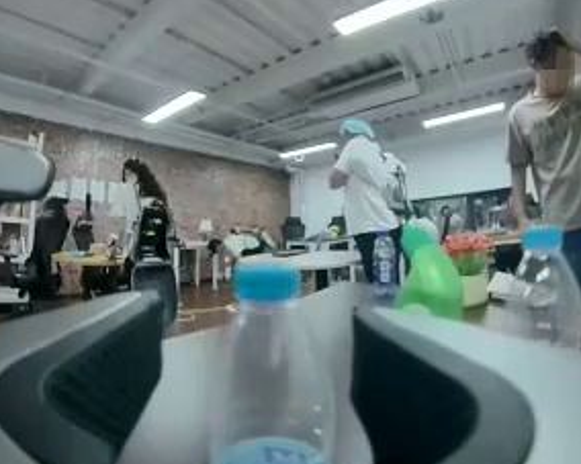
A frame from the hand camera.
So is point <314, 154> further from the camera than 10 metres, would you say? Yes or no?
No
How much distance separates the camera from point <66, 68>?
Approx. 3.00 metres
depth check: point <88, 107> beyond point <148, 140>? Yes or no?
No
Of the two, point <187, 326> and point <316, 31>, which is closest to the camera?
Point <316, 31>
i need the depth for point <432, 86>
Approx. 4.01 metres
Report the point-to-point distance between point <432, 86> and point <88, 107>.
Approx. 5.05 metres
